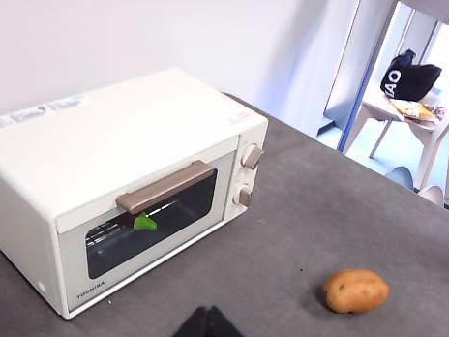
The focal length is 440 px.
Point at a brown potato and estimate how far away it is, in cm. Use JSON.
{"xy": [355, 291], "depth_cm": 62.0}
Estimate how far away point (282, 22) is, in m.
1.21
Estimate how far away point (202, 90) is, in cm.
67.6
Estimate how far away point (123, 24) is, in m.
0.84
